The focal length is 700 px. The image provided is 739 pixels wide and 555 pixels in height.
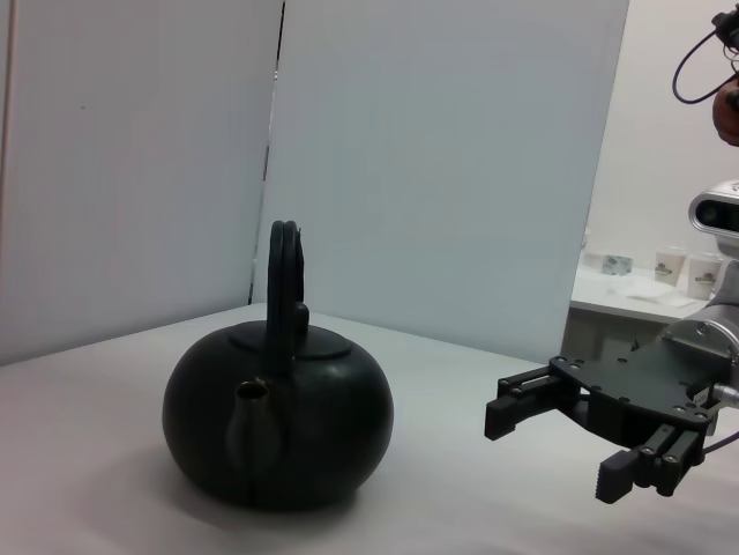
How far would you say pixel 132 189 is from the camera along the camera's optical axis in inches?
26.13

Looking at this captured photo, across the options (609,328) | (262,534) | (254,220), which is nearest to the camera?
(262,534)

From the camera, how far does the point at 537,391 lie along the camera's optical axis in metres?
0.39

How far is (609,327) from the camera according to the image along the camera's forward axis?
1.68 m

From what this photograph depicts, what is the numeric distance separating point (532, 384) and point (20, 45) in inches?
17.07

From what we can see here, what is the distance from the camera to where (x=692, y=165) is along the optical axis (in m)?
2.03

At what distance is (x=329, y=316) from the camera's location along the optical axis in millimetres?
894

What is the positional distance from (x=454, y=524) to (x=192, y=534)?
0.477ft

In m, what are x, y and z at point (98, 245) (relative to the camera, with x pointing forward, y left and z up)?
(0.638, 0.237, 0.031)

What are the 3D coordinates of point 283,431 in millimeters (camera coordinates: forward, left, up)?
(349, 39, -75)

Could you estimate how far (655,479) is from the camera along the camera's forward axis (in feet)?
1.05

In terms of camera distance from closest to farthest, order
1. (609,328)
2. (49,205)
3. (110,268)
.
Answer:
1. (49,205)
2. (110,268)
3. (609,328)

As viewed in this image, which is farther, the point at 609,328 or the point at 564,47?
the point at 609,328

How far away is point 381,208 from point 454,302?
143 millimetres

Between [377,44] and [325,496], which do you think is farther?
[377,44]

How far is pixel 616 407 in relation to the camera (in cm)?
35.4

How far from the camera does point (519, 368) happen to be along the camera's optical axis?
771mm

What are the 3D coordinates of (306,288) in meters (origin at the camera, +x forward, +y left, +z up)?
(0.900, 0.071, -0.010)

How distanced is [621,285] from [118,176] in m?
1.60

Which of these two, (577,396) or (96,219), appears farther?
(96,219)

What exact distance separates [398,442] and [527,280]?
0.36 metres

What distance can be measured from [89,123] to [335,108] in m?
0.33

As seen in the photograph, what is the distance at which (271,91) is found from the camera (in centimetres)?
86.6
